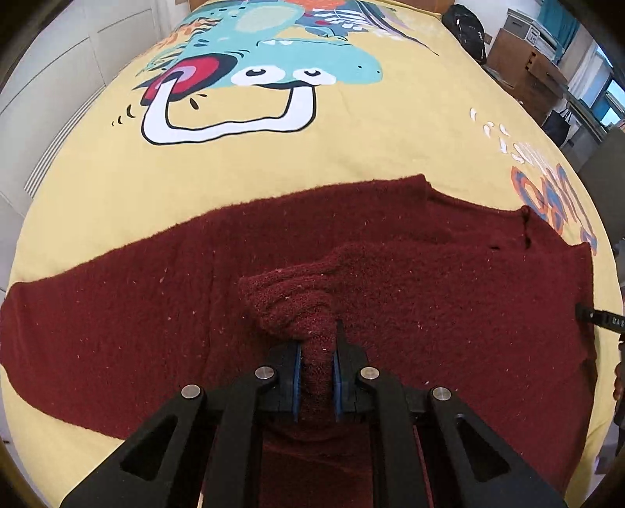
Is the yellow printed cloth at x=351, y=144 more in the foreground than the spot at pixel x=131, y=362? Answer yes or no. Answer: no
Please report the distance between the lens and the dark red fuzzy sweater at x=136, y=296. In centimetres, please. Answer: about 13.6 cm
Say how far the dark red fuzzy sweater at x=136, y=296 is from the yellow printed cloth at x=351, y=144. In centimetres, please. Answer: about 23.6 cm
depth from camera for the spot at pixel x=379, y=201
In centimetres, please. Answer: about 17.2 cm
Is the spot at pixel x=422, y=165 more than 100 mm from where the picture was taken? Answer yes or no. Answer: yes
